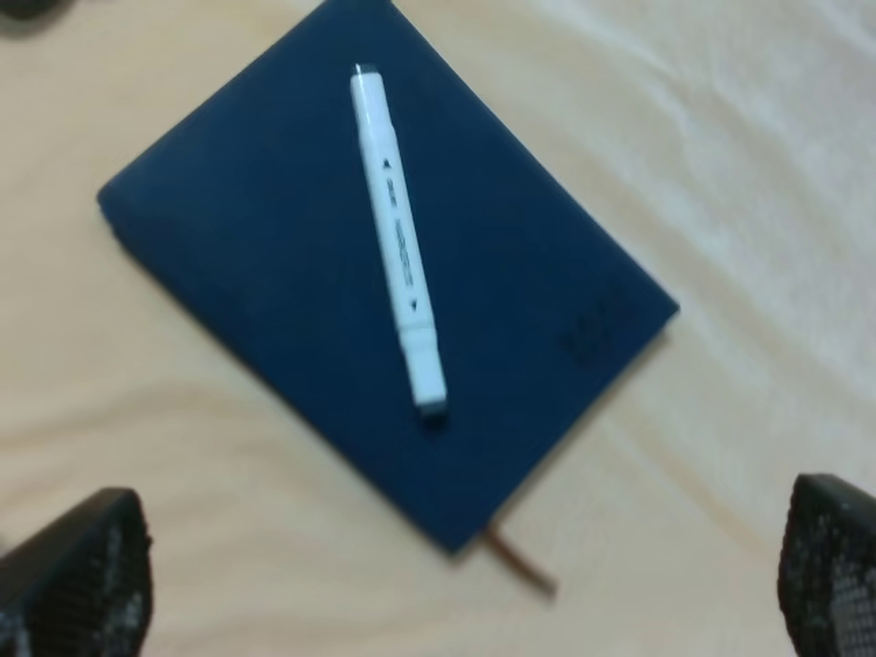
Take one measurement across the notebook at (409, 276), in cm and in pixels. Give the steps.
Physical span ≈ 20.7 cm
Opposite edges: (221, 89), (565, 432)
Span in the image = √((565 − 221)² + (432 − 89)²) = 486 px
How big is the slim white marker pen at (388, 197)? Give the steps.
Physical span ≈ 15.4 cm
Opposite edges: (361, 65), (434, 415)
Span in the image = √((434 − 361)² + (415 − 65)²) = 358 px
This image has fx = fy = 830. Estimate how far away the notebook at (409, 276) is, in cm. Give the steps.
Distance = focal length × physical span ÷ span in the image = 830 × 20.7 ÷ 486 = 35.4 cm
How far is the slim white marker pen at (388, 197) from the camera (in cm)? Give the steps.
Distance = focal length × physical span ÷ span in the image = 830 × 15.4 ÷ 358 = 35.7 cm
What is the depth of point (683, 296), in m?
0.402
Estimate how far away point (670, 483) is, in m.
0.387
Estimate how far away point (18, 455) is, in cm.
32.9
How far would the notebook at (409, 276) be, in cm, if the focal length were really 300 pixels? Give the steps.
Distance = focal length × physical span ÷ span in the image = 300 × 20.7 ÷ 486 = 12.8 cm
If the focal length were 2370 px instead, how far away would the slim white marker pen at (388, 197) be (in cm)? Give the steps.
Distance = focal length × physical span ÷ span in the image = 2370 × 15.4 ÷ 358 = 101.9 cm
